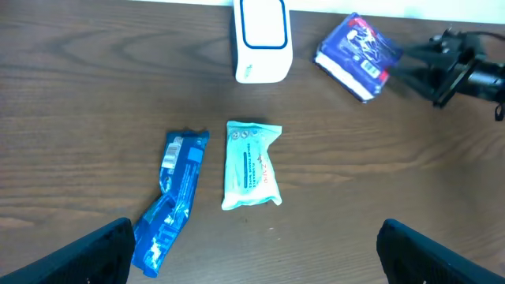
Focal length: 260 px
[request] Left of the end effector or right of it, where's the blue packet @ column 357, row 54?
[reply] right
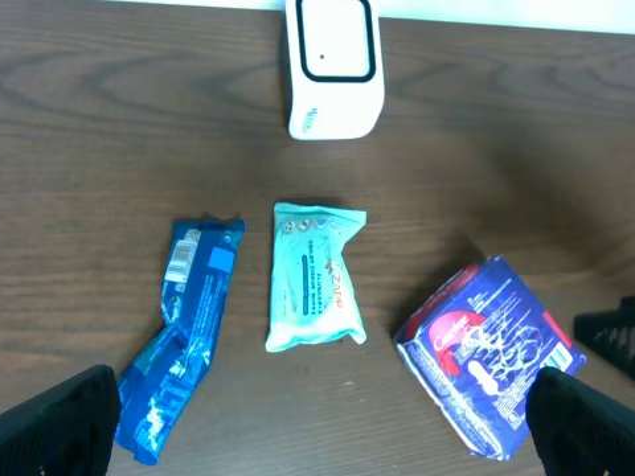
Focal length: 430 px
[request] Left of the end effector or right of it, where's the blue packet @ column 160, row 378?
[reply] left
